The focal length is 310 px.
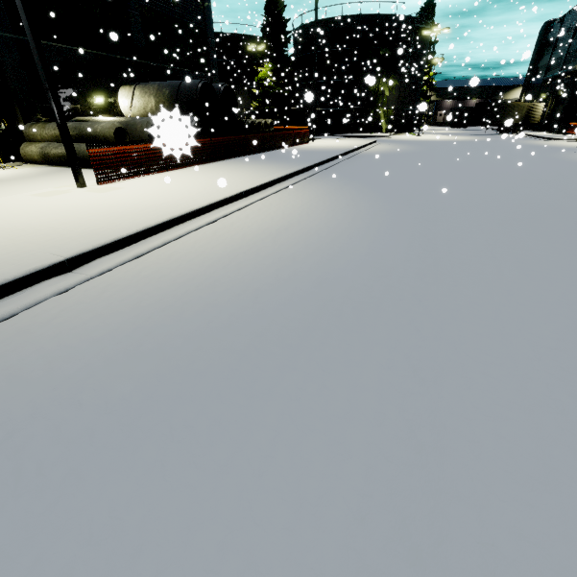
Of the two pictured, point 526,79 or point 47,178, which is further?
point 526,79

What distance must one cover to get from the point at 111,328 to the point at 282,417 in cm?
219

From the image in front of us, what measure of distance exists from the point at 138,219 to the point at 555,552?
677cm

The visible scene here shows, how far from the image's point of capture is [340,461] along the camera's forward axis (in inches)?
78.9

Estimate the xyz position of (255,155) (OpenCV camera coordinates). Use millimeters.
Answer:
(-1760, -7249, 16743)

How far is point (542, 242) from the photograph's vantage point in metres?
5.52

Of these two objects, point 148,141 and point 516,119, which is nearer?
point 148,141

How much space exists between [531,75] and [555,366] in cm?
7620

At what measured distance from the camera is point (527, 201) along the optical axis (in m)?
8.30

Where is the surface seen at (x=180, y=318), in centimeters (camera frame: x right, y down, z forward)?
(-122, 34, 349)

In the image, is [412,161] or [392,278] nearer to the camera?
[392,278]

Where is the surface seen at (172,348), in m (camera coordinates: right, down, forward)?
(-1.14, 0.59, 3.02)

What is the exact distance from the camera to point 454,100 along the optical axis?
79.2m

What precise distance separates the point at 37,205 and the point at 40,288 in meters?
4.40

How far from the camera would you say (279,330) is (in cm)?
327

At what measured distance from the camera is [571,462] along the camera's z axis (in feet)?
6.49

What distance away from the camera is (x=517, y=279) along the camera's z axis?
4249 mm

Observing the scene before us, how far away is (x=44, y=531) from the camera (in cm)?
170

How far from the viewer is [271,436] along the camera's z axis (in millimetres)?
2167

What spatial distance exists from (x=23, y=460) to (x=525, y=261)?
6.31m

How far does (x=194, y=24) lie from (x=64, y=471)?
30760 mm

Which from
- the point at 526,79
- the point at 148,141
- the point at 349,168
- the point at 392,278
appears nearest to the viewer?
the point at 392,278

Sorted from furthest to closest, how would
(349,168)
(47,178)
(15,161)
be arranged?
(15,161) > (349,168) > (47,178)
